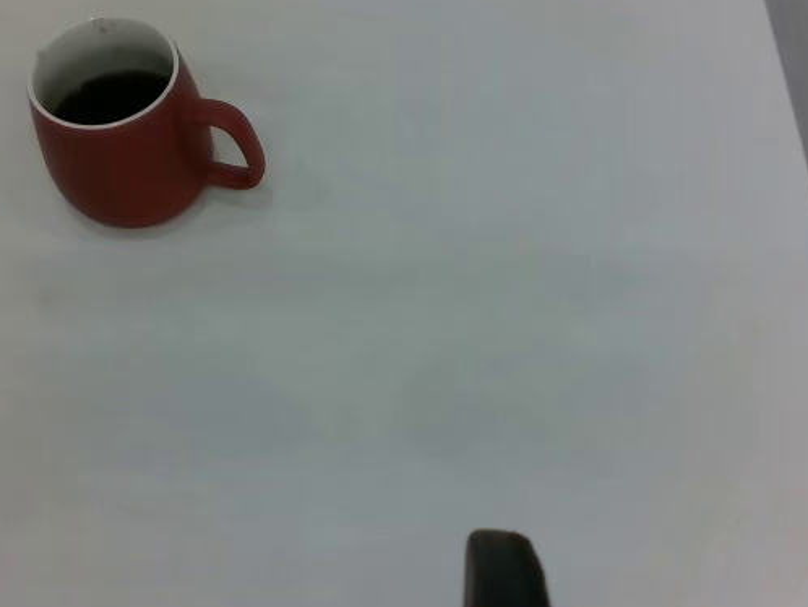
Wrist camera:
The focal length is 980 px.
Can you tell whether the cup is broader than 5 cm? Answer yes or no.
Yes

